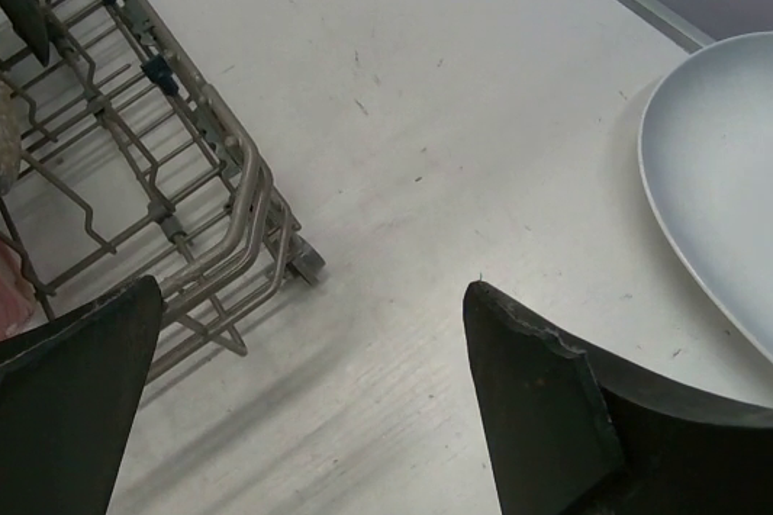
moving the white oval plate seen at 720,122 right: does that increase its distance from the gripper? Yes.
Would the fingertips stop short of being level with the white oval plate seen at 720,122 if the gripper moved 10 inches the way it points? No.
